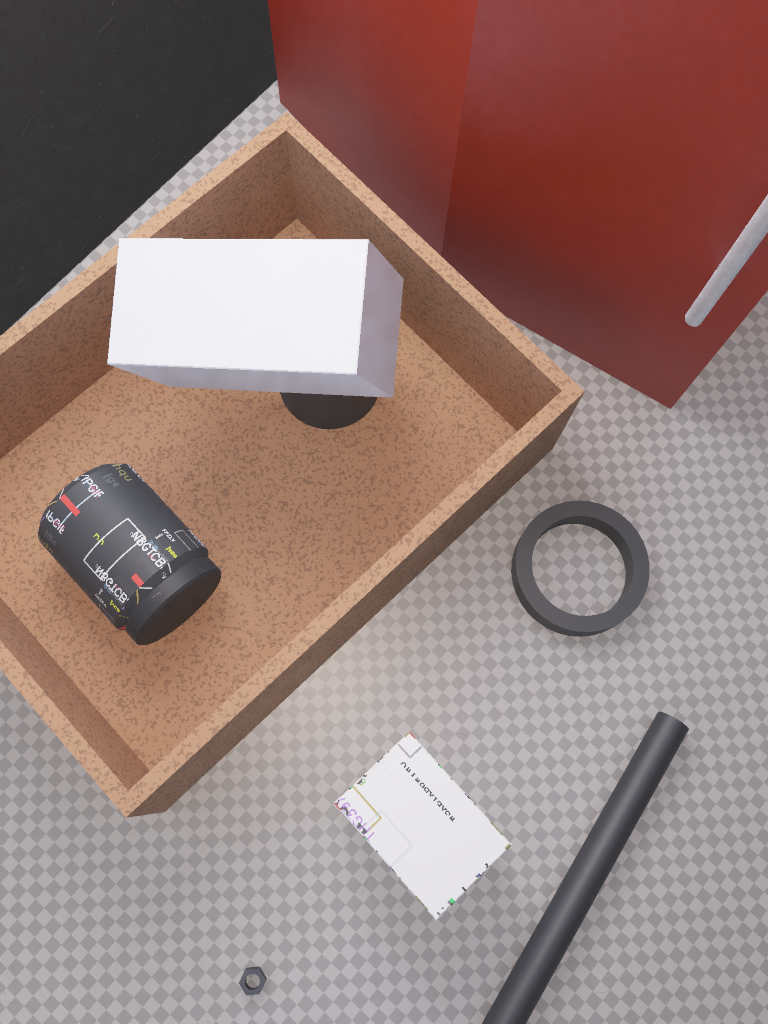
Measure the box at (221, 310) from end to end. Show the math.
Actual size ~ 18.3 cm
Edges: (113, 305), (399, 319)
Apparent size = sqrt((399 - 113)**2 + (319 - 305)**2) = 286 px
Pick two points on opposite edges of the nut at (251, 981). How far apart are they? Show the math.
Actual size ~ 2.0 cm
Edges: (246, 994), (259, 967)
Apparent size = sqrt((259 - 246)**2 + (994 - 967)**2) = 30 px
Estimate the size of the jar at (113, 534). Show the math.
Actual size ~ 12.8 cm
Edges: (68, 484), (188, 618)
Apparent size = sqrt((188 - 68)**2 + (618 - 484)**2) = 180 px
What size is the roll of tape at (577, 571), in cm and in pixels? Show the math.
Actual size ~ 10.3 cm
Edges: (532, 617), (627, 521)
Apparent size = sqrt((627 - 532)**2 + (617 - 521)**2) = 135 px
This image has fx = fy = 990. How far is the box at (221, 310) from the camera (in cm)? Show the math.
Depth = focal length * actual size / apparent size = 990 * 18.3 / 286 = 63.3 cm
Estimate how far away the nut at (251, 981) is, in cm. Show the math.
Depth = focal length * actual size / apparent size = 990 * 2.0 / 30 = 66.0 cm
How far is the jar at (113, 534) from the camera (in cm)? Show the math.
Depth = focal length * actual size / apparent size = 990 * 12.8 / 180 = 70.4 cm
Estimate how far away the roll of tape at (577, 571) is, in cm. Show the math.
Depth = focal length * actual size / apparent size = 990 * 10.3 / 135 = 75.5 cm
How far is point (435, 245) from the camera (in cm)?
79.9
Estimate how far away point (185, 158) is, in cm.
128.7
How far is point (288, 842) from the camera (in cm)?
70.3
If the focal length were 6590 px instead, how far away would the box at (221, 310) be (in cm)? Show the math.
Depth = focal length * actual size / apparent size = 6590 * 18.3 / 286 = 421.7 cm
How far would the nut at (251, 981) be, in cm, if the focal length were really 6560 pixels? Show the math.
Depth = focal length * actual size / apparent size = 6560 * 2.0 / 30 = 437.3 cm
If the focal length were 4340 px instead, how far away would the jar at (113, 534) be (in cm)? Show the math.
Depth = focal length * actual size / apparent size = 4340 * 12.8 / 180 = 308.6 cm
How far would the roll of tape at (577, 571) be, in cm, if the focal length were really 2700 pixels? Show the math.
Depth = focal length * actual size / apparent size = 2700 * 10.3 / 135 = 206.0 cm
